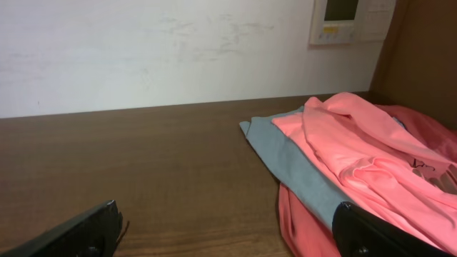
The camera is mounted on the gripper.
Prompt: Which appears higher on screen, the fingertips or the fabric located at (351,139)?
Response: In the frame, the fabric located at (351,139) appears higher than the fingertips.

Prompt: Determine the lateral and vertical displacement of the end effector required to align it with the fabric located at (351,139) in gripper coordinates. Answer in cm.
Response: It's 21.1cm to the right and 10.9cm down in the gripper's frame.

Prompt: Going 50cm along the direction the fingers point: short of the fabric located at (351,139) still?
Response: no

